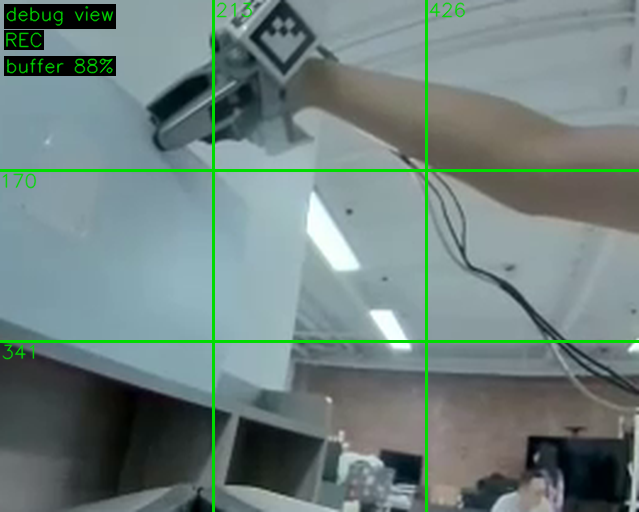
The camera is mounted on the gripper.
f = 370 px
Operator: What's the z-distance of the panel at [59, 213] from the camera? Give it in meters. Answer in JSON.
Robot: {"answer_m": 0.23}
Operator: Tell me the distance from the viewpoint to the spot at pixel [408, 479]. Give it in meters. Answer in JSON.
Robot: {"answer_m": 4.44}
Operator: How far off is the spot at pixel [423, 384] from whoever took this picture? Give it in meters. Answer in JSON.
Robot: {"answer_m": 5.31}
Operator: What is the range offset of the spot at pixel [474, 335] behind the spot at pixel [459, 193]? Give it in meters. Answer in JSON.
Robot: {"answer_m": 2.22}
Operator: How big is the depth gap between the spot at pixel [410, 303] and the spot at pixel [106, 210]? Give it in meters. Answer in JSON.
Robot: {"answer_m": 3.98}
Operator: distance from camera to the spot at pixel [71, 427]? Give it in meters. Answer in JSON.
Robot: {"answer_m": 0.28}
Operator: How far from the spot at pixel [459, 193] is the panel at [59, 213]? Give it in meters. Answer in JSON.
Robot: {"answer_m": 2.72}
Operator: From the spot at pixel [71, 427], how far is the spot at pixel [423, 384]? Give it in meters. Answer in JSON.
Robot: {"answer_m": 5.57}
